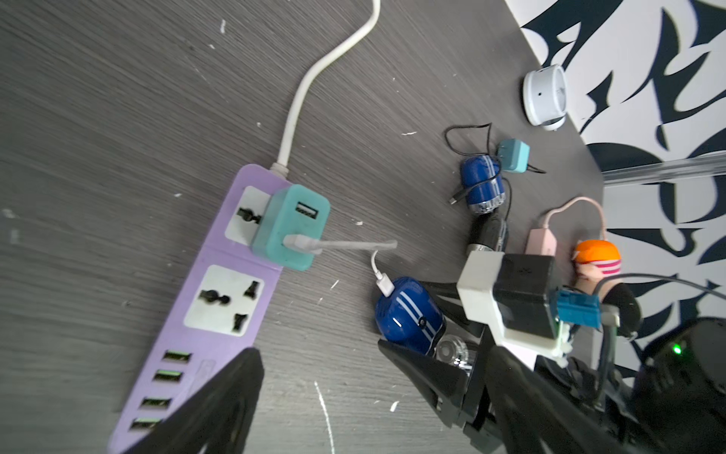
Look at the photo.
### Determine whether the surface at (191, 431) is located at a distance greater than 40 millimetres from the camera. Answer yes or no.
yes

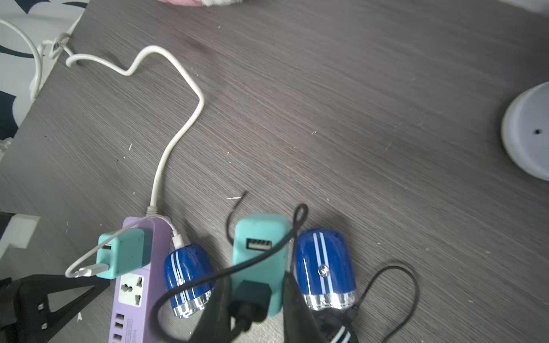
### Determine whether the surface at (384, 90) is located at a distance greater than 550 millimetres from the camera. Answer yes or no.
no

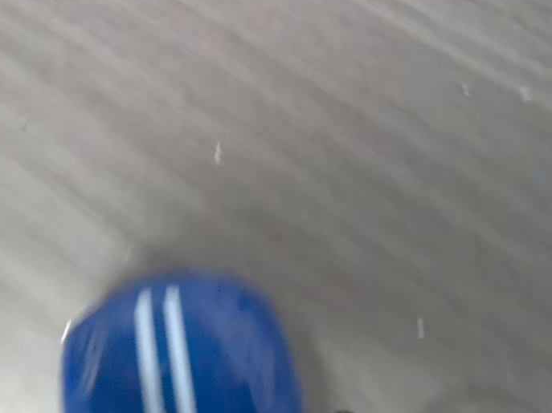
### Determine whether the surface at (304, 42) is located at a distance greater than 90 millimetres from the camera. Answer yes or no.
yes

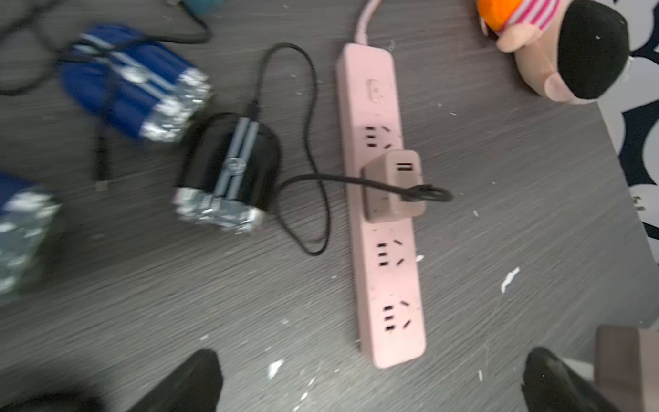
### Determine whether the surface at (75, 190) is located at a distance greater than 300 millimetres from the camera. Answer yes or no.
no

